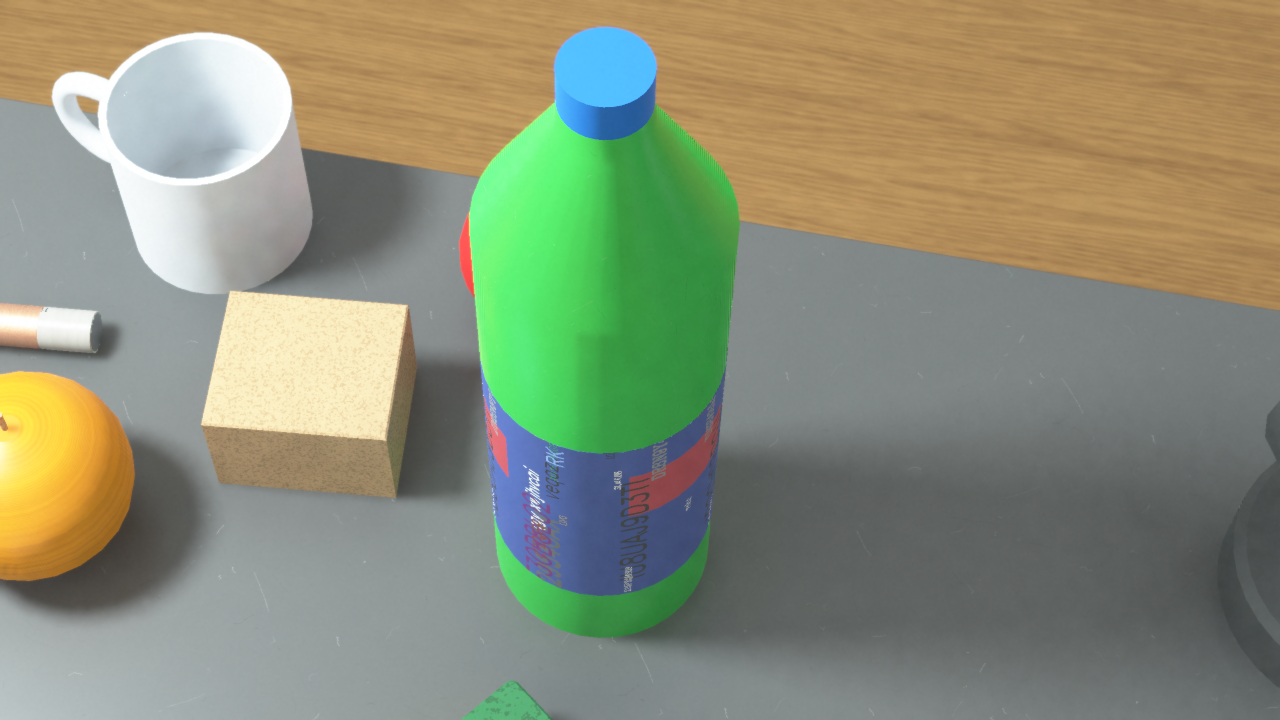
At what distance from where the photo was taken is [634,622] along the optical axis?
88.1 cm

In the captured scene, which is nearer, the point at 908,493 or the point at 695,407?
the point at 695,407

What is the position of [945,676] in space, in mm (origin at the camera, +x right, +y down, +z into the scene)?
(123, 127, 883)

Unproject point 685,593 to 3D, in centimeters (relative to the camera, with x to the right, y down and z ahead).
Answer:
(1.8, 9.5, 89.1)

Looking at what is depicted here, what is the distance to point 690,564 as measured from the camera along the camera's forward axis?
0.871 metres

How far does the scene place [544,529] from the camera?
2.686 feet

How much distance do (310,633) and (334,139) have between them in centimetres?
130.1

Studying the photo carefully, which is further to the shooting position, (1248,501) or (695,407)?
(1248,501)

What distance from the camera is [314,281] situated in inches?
38.42

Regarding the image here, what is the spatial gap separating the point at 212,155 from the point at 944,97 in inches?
50.51

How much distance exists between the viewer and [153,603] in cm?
89.4

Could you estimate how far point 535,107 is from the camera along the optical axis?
2.161 meters

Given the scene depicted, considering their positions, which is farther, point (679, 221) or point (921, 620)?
point (921, 620)

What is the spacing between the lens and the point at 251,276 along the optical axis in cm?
96.6

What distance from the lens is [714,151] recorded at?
2137 mm

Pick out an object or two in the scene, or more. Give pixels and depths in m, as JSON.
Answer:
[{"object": "box", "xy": [311, 394], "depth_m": 0.887}, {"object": "bottle", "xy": [603, 344], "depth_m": 0.695}]

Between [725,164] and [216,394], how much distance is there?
1.285 meters

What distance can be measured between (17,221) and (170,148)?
7.6cm
